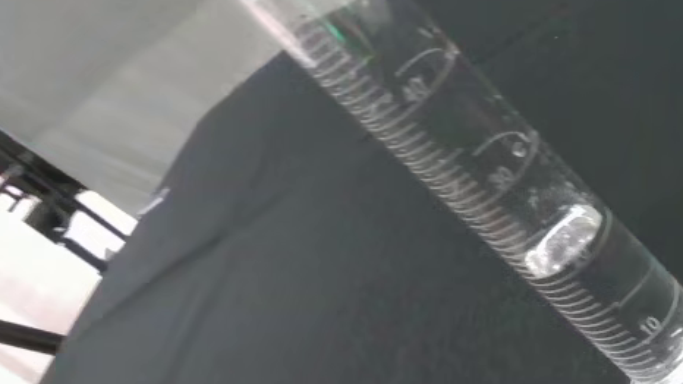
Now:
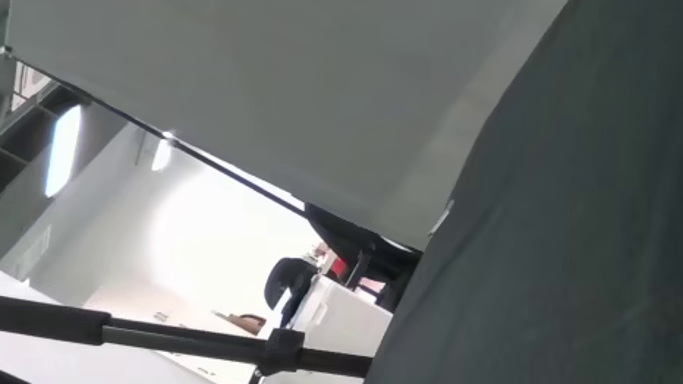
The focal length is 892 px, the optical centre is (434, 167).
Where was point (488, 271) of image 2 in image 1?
[222, 311]
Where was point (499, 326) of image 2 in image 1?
[237, 381]
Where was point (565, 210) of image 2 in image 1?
[312, 290]
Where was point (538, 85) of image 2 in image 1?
[281, 113]
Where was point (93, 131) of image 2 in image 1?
out of view
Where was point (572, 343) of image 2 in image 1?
out of view
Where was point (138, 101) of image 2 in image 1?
out of view
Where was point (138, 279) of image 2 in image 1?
out of view
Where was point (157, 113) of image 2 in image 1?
out of view
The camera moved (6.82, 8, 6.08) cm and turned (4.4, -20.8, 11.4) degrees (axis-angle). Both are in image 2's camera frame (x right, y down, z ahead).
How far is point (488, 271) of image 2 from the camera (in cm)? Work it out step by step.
In image 1: (222, 311)
Lens distortion: small
With the camera's turn undone = (222, 311) rotated by (-4.4, 20.8, -11.4) degrees = (587, 387)
Parallax in y = 387 − 271 = 116 px
Pixels from centre = 387 − 167 = 220 px
Depth = (focal length × move down − pixels from centre × move ahead) / parallax = (892 × 8 − 220 × 6.08) / 116 = (7136 − 1337.6) / 116 = 5798.4 / 116 = 50.0 cm
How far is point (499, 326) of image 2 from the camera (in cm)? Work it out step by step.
In image 1: (237, 381)
Lens distortion: small
With the camera's turn undone = (237, 381) rotated by (-4.4, 20.8, -11.4) degrees = (616, 457)
Parallax in y = 457 − 326 = 131 px
Pixels from centre = 457 − 167 = 290 px
Depth = (focal length × move down − pixels from centre × move ahead) / parallax = (892 × 8 − 290 × 6.08) / 131 = (7136 − 1763.2) / 131 = 5372.8 / 131 = 41.0 cm
